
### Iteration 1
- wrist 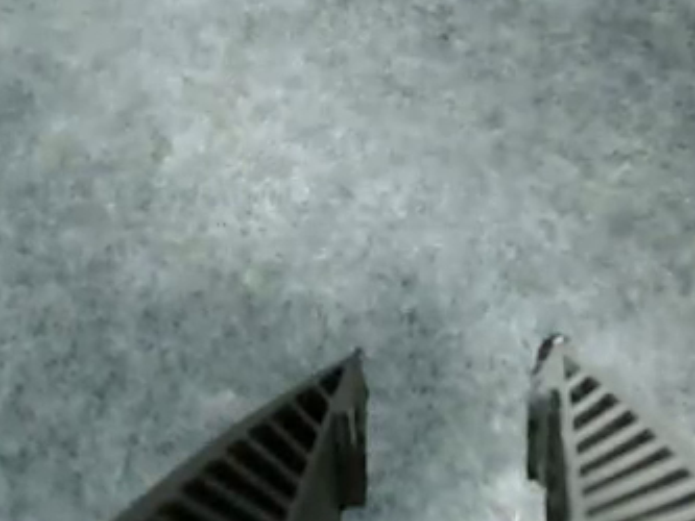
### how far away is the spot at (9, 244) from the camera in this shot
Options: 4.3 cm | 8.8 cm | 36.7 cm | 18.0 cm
18.0 cm

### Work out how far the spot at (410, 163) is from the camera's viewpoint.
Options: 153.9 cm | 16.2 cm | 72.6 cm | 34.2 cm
16.2 cm


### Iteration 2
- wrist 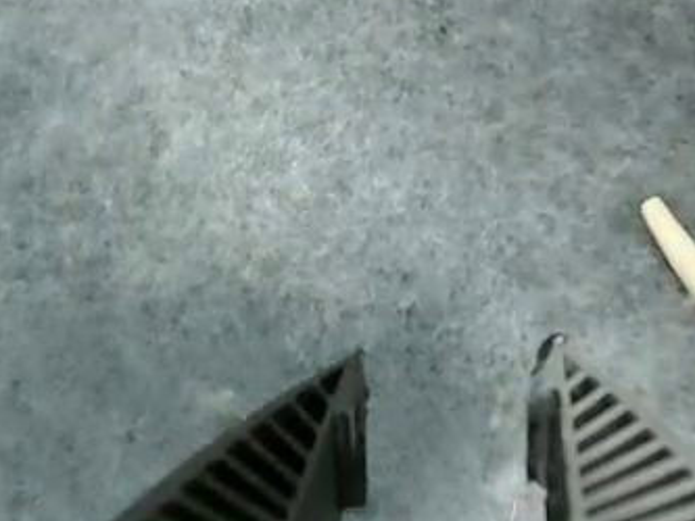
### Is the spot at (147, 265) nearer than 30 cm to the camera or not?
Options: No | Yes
Yes


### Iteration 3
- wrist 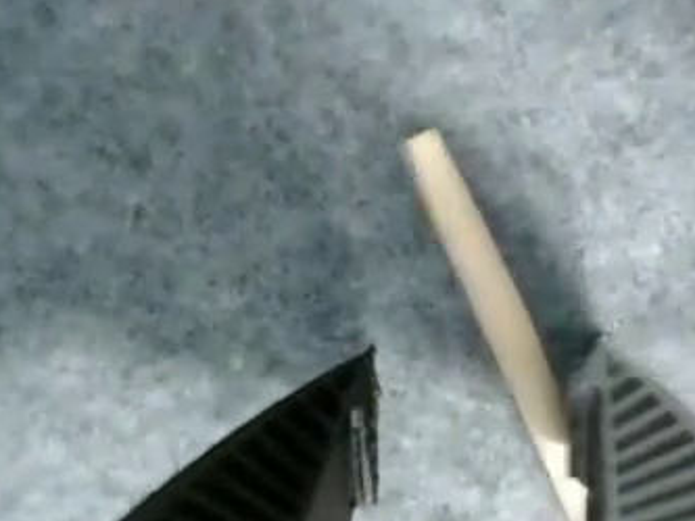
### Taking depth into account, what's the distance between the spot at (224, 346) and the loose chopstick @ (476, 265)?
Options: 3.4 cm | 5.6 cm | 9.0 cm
3.4 cm

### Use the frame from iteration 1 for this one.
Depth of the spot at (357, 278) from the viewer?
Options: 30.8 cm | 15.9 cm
15.9 cm

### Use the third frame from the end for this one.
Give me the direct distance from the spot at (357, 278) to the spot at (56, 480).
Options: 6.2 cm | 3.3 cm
6.2 cm

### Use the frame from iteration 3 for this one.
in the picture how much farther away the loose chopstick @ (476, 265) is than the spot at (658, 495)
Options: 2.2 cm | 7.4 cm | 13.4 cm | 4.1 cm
2.2 cm

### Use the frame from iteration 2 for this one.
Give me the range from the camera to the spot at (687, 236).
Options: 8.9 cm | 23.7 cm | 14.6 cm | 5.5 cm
14.6 cm

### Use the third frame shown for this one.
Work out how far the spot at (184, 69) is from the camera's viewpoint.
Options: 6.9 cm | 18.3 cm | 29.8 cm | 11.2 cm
11.2 cm

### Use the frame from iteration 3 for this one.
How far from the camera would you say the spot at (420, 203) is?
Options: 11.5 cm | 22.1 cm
11.5 cm

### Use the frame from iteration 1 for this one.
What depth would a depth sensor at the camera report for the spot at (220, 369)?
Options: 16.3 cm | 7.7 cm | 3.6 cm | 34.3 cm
16.3 cm

